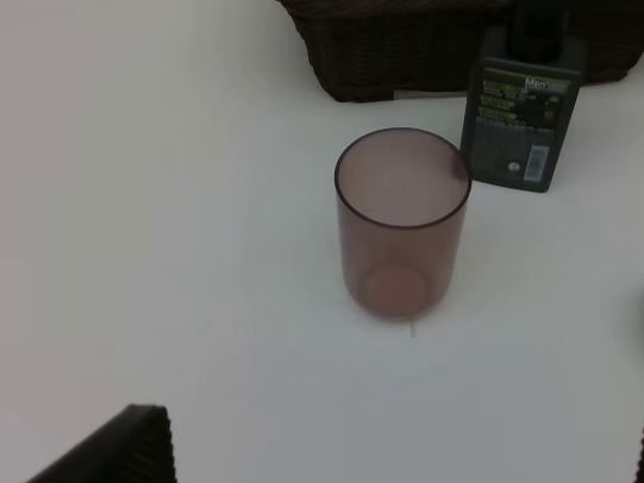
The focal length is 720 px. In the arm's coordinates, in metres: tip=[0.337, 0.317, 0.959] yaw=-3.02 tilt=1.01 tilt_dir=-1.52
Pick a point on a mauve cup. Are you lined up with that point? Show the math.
Mauve cup: at (402, 180)
Spot straight below the gripper: below the picture
Error right in the picture ≈ 0.026 m
Error up in the picture ≈ 0.203 m
Picture right, in the arm's axes = (cos(yaw), sin(yaw)) = (cos(-3.02), sin(-3.02)) = (-0.993, -0.121)
Picture up, in the arm's axes = (-sin(yaw), cos(yaw)) = (0.121, -0.993)
Move = error right × picture right + error up × picture up = 0.026 × (-0.993, -0.121) + 0.203 × (0.121, -0.993) = (-0.001, -0.205) m
Target = tip + move = (0.337, 0.317) + (-0.001, -0.205) = (0.336, 0.112) m
Length of the move = √((-0.001)² + (-0.205)²) = 0.205 m
Lined up (within 0.02 m)? 0.205 ≥ 0.02, so no
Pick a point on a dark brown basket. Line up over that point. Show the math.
Dark brown basket: at (387, 25)
Spot straight below the gripper: below the picture
Error right in the picture ≈ 0.020 m
Error up in the picture ≈ 0.333 m
Picture right, in the arm's axes = (cos(yaw), sin(yaw)) = (cos(-3.02), sin(-3.02)) = (-0.993, -0.121)
Picture up, in the arm's axes = (-sin(yaw), cos(yaw)) = (0.121, -0.993)
Move = error right × picture right + error up × picture up = 0.020 × (-0.993, -0.121) + 0.333 × (0.121, -0.993) = (0.020, -0.333) m
Target = tip + move = (0.337, 0.317) + (0.020, -0.333) = (0.357, -0.016) m
Length of the move = √(0.020² + (-0.333)²) = 0.334 m
Lined up to begin with (within 0.02 m)? 0.334 ≥ 0.02, so no
